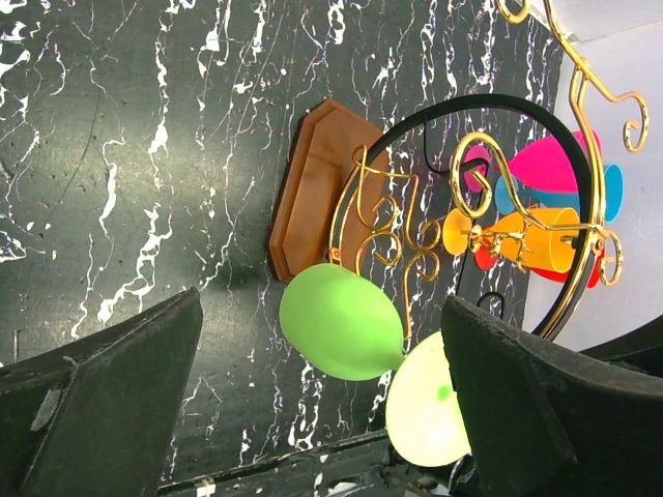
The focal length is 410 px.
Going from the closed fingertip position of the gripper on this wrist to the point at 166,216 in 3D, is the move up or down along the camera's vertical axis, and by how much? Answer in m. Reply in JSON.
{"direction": "up", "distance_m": 0.051}

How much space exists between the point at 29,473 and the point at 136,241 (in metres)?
0.329

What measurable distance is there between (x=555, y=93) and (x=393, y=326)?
28.88 inches

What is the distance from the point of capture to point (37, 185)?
0.321 metres

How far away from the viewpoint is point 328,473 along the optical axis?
54.5 centimetres

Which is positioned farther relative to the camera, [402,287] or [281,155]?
[402,287]

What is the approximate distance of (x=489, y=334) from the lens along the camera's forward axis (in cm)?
10.4

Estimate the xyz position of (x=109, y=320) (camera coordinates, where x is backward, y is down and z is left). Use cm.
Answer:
(-36.3, 6.2, 19.4)

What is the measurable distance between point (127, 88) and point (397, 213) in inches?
13.81

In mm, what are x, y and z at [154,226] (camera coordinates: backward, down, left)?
(-377, -23, 158)

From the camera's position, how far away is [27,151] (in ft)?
1.031

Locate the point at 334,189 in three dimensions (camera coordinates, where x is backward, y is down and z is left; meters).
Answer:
(-0.480, -0.072, -0.012)

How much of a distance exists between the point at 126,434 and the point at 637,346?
0.757ft

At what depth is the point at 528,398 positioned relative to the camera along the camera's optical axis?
84 millimetres

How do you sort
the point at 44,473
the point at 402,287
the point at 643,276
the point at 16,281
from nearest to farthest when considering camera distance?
the point at 44,473 < the point at 16,281 < the point at 402,287 < the point at 643,276

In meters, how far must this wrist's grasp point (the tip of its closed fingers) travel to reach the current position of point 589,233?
0.208

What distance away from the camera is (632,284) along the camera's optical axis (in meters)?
0.692

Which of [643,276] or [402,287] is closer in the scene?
[402,287]

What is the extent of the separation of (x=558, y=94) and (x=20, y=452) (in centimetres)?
95.6

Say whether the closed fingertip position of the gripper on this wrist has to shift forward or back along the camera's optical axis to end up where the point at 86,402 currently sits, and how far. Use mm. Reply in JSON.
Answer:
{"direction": "back", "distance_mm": 71}

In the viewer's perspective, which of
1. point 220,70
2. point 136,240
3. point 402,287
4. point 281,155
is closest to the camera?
point 136,240

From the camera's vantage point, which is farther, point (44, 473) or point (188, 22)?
point (188, 22)

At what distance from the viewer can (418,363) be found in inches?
7.76

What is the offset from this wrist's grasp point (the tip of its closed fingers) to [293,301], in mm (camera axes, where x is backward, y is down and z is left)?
(-170, 21, 22)

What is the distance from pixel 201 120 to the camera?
1.283 feet

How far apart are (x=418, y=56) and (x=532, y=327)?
0.569m

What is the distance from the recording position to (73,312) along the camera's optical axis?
0.345 m
